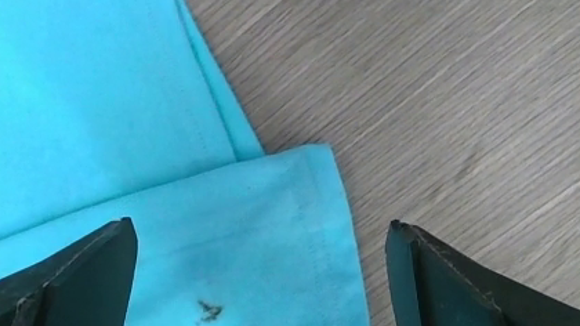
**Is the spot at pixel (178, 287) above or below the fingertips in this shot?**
below

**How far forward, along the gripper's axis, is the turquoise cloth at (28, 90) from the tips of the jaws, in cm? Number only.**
9.8

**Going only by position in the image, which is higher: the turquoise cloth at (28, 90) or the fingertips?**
the turquoise cloth at (28, 90)

